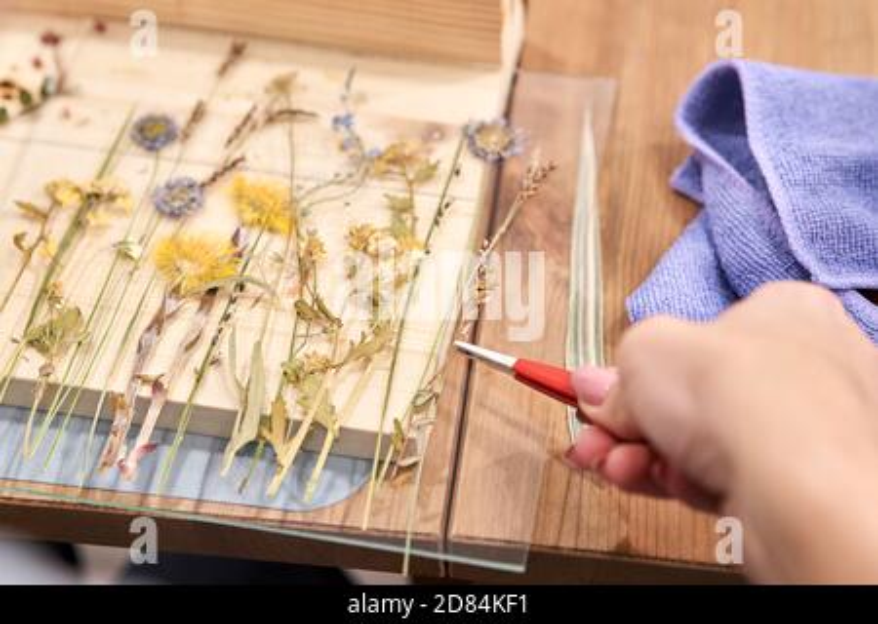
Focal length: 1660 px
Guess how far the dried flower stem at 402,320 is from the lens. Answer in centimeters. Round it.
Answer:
62 cm.
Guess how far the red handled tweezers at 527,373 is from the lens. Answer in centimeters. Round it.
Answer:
58 cm.
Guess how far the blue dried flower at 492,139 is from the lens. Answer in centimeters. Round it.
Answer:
69 cm.
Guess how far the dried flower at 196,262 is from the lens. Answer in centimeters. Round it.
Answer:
64 cm.
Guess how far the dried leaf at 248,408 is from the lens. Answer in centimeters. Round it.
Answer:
59 cm.
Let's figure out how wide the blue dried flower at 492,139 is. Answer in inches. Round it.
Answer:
1 in.
